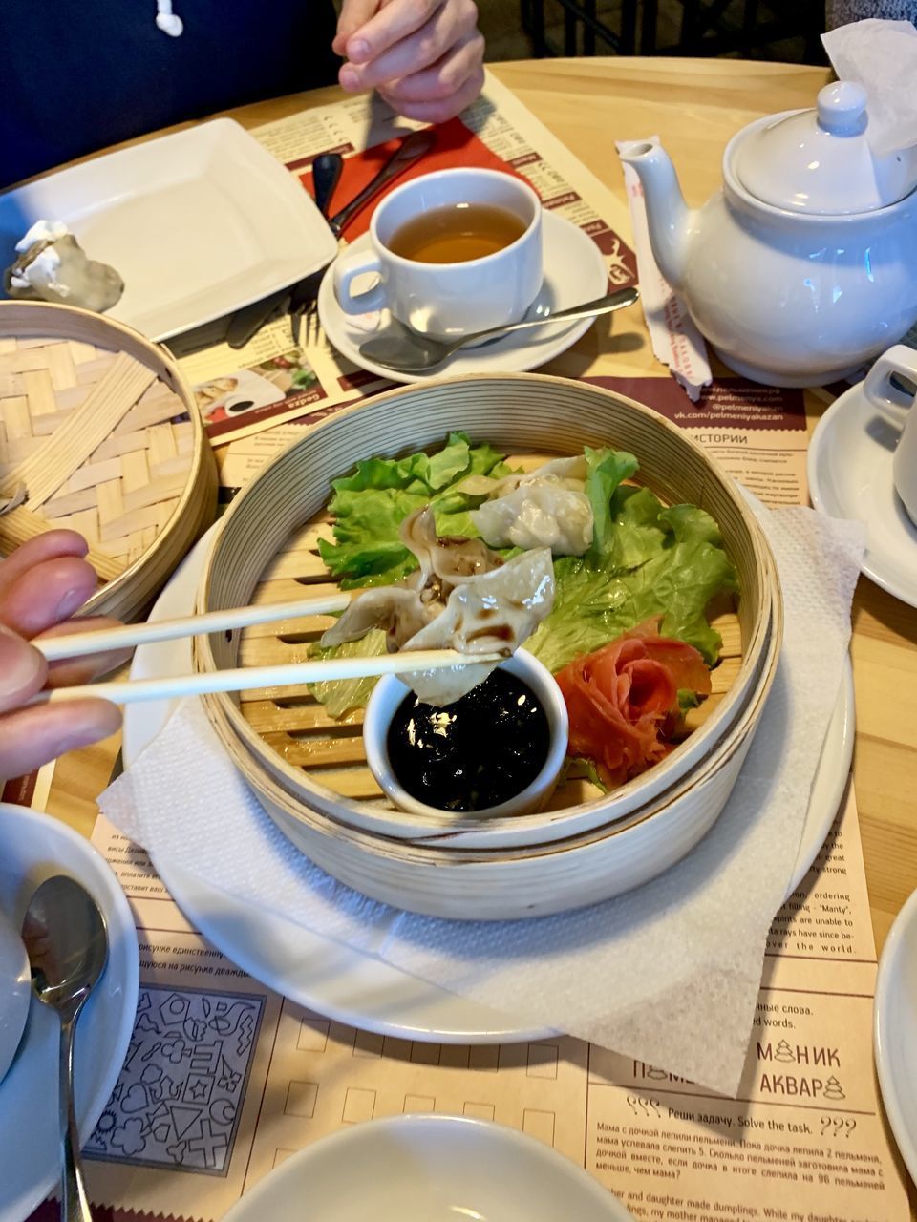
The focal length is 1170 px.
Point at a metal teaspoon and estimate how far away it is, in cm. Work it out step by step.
Position in the image: (440, 349)
Edges: (367, 359), (638, 296)
Size in the image = sqrt((638 - 367)^2 + (359 - 296)^2) = 278 px
True size ≈ 12.0 cm
Depth = focal length * true size / size in the image = 1170 * 12.0 / 278 = 50.5 cm
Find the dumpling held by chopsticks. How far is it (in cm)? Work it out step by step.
Position in the image: (454, 605)
Edges: (322, 640), (551, 580)
Size in the image = sqrt((551 - 322)^2 + (640 - 580)^2) = 237 px
True size ≈ 6.3 cm
Depth = focal length * true size / size in the image = 1170 * 6.3 / 237 = 31.1 cm
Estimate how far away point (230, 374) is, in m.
0.523
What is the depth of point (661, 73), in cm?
62.0
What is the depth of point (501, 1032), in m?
0.312
